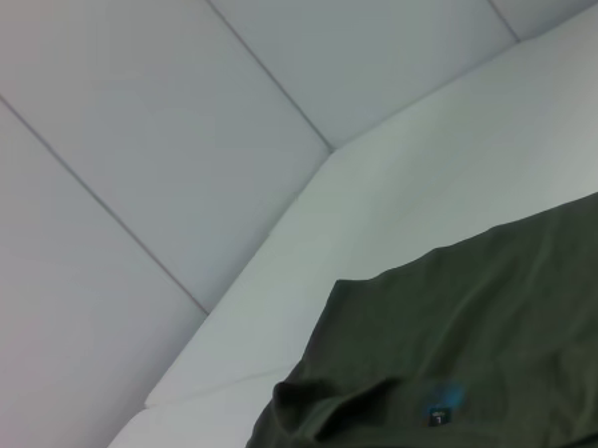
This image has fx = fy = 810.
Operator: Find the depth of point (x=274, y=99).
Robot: 1.38 metres
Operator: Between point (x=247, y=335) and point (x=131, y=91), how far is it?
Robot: 0.45 metres
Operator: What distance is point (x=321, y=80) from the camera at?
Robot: 1.38 metres
